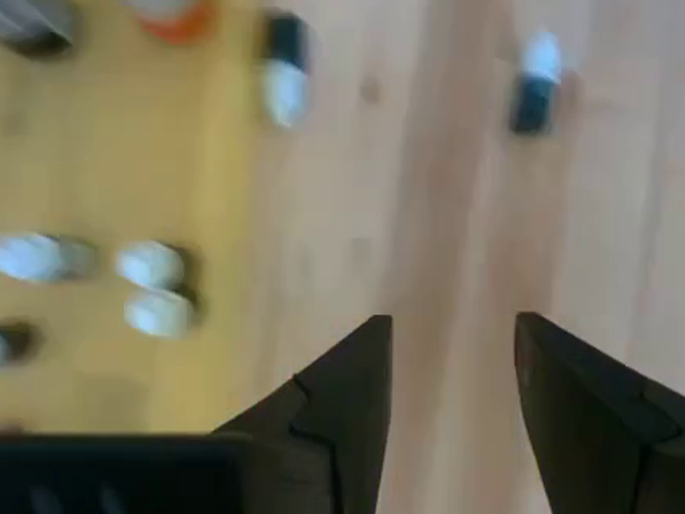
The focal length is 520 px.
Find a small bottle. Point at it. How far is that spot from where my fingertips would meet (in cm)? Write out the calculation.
Where the fingertips would meet: pixel (458, 340), depth ~ 11.0 cm
Small bottle: pixel (32, 257), depth ~ 19.5 cm
Forward = object depth - fingertip depth = 19.5 - 11.0 = 8.5 cm
Right of the fingertips ~ -15.3 cm
Down from the fingertips ~ -1.6 cm
Straight-line distance = sqrt(forward**2 + right**2 + down**2) = sqrt(8.5**2 + (-15.3)**2 + (-1.6)**2) = 17.6 cm
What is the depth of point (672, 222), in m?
0.26
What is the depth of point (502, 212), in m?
0.25
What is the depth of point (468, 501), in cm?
24.0
